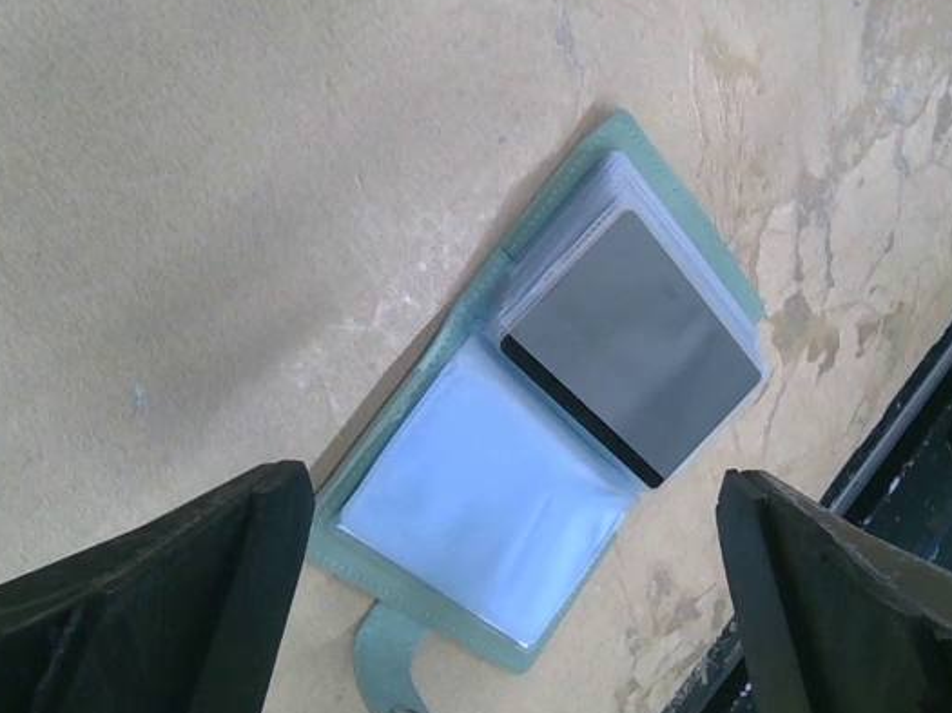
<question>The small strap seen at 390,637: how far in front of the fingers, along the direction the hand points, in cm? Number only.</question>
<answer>1.1</answer>
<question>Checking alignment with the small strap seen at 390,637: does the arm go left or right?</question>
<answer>left</answer>
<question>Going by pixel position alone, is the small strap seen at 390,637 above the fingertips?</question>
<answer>no</answer>
